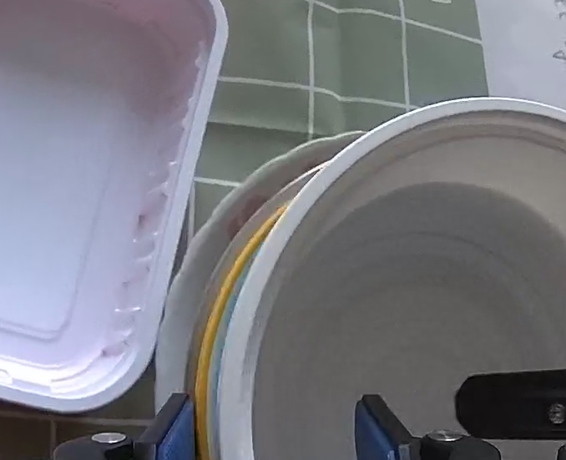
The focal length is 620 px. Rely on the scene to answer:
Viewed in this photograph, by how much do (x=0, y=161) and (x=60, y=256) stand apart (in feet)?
0.148

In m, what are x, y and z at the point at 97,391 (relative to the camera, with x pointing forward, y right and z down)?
(0.187, -0.059, 0.050)

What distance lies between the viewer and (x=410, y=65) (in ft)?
0.983

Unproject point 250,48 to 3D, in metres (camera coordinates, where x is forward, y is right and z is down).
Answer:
(0.275, -0.015, -0.082)

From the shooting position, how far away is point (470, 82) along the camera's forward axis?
1.012 ft

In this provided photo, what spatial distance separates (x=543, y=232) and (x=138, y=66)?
0.177 metres

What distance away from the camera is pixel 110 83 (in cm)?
24.9

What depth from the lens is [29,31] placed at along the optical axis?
0.782 ft

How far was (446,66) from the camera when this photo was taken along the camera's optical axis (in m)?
0.306

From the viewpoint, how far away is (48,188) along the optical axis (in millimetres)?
229

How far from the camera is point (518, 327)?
6.86 inches

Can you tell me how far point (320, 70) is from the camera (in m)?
0.283

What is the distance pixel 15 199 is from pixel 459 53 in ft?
0.752

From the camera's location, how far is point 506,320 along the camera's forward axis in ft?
0.573

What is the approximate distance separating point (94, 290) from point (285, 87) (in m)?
0.123

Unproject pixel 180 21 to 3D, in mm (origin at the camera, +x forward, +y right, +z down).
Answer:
(252, -43, -89)
